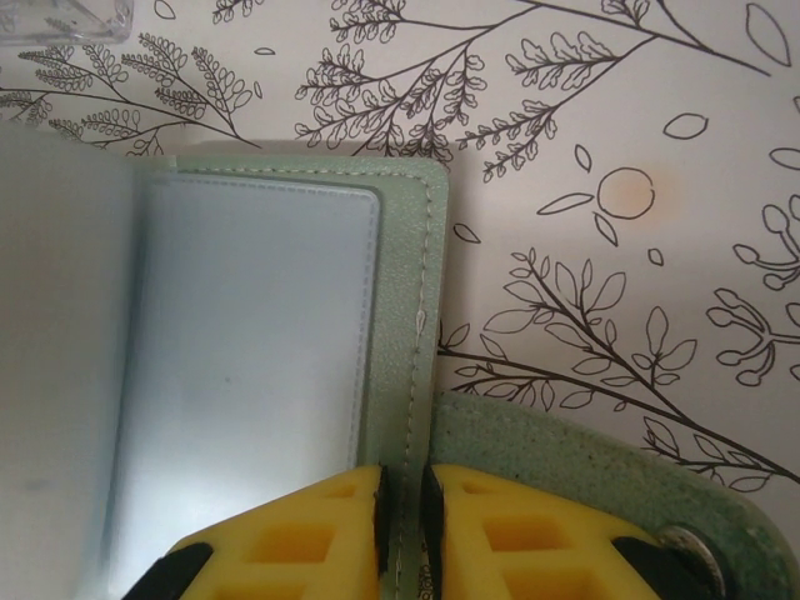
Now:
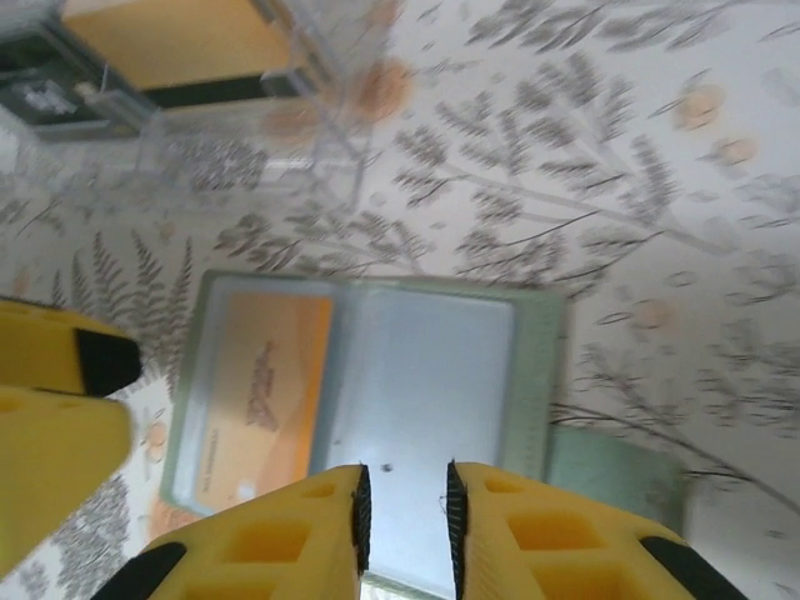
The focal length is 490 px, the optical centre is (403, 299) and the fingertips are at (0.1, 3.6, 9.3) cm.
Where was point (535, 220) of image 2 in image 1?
[428, 31]
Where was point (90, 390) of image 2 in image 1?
out of view
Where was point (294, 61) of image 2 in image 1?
out of view
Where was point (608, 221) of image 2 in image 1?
[555, 25]
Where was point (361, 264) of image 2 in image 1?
[147, 129]
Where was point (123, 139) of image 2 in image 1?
out of view
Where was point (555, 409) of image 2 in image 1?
[462, 363]
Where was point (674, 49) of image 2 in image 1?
out of view
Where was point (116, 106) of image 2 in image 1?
out of view
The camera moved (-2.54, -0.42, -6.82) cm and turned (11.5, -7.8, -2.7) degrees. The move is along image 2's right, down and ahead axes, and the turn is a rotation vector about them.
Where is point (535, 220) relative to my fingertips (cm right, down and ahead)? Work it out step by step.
In image 1: (428, 31)
Lens distortion: small
With the camera's turn undone = (428, 31) rotated by (-11.5, 7.8, 2.7) degrees = (501, 147)
Shift in y = 147 − 220 = -73 px
Pixels from centre = 147 − 299 = -152 px
Depth = (focal length × move down − pixels from centre × move ahead) ÷ shift = (490 × (-0.42) − (-152) × (-6.82)) ÷ (-73) = (-205.8 − 1036.64) ÷ (-73) = -1242.44 ÷ (-73) = 17.0 cm
Right of the camera = (x − centre x) × depth ÷ focal length = (535 − 403) × 17.0 ÷ 490 = 4.6 cm
Down from the camera = (y − centre y) × depth ÷ focal length = (220 − 299) × 17.0 ÷ 490 = -2.7 cm
Offset = (right, down, depth) − fingertips = (4.6, -2.7, 17.0) − (0.1, 3.6, 9.3) = (4.5, -6.3, 7.7) cm
Between the fingers? no
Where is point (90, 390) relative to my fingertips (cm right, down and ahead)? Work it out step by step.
In image 1: out of view, so can't triangulate
Depth ≈ 17.1 cm
Right of the camera ≈ -11.1 cm
Down from the camera ≈ 3.2 cm
Offset = (right, down, depth) − fingertips = (-11.1, 3.2, 17.1) − (0.1, 3.6, 9.3) = (-11.2, -0.4, 7.8) cm
Between the fingers? no
